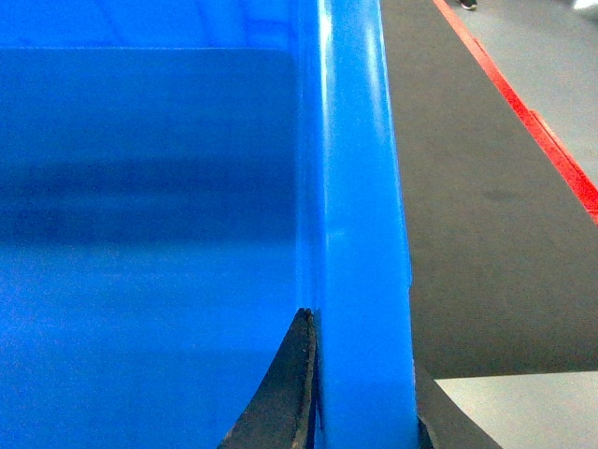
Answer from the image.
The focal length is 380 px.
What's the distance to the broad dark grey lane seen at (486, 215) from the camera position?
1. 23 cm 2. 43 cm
2. 43 cm
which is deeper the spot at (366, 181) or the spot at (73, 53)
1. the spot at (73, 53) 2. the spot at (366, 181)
1. the spot at (73, 53)
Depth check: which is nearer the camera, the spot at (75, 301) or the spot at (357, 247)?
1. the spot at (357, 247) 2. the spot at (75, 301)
1. the spot at (357, 247)
